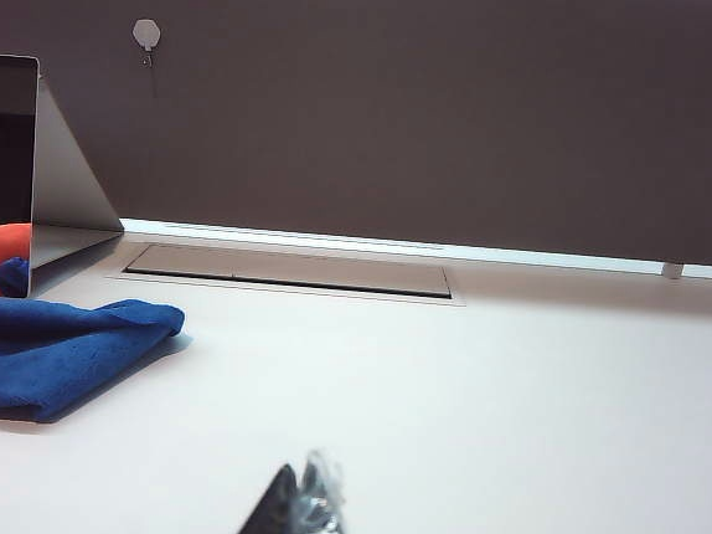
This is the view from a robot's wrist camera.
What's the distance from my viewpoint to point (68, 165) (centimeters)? Looks like 60.9 cm.
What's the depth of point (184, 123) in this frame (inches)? Roughly 27.4 in from the viewpoint.
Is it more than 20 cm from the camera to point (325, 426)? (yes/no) Yes.
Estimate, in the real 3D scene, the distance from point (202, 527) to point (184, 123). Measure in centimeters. My estimate is 51.4 cm.
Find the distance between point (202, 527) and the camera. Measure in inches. Approximately 12.5 in.
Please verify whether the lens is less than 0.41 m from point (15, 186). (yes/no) No.
